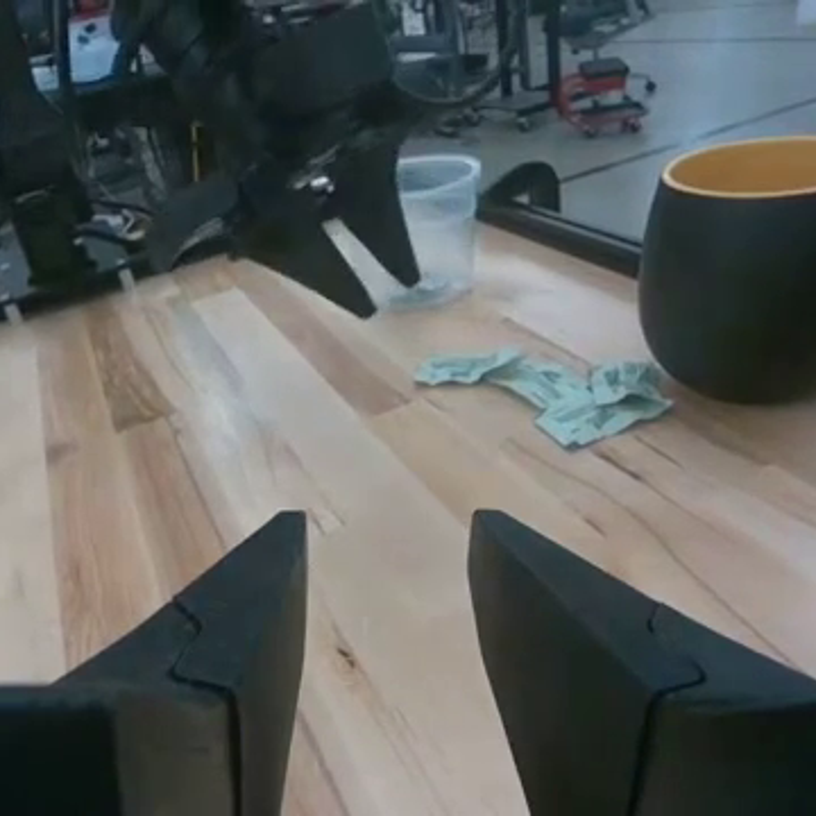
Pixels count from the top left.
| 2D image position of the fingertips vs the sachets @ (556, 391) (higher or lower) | lower |
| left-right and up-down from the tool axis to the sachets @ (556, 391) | right 4.6 inches / down 2.9 inches |
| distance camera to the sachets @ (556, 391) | 15.7 inches |
